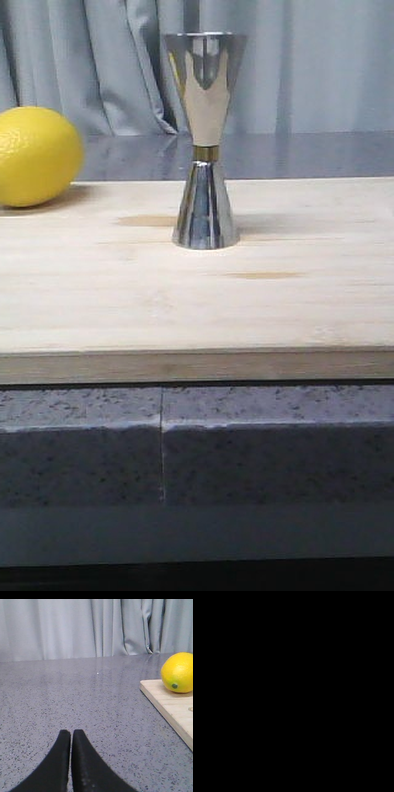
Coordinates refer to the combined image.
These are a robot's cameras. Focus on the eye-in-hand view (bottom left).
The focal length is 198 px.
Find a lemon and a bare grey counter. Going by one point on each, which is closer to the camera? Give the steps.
Lemon: at (181, 673), depth ≈ 31.7 cm
Bare grey counter: at (44, 699), depth ≈ 39.5 cm
Comparison: 31.7 < 39.5
Answer: lemon
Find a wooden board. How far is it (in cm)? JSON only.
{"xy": [180, 715], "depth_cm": 27.6}
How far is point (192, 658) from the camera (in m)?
0.329
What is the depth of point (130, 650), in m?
0.744
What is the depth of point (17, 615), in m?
0.666
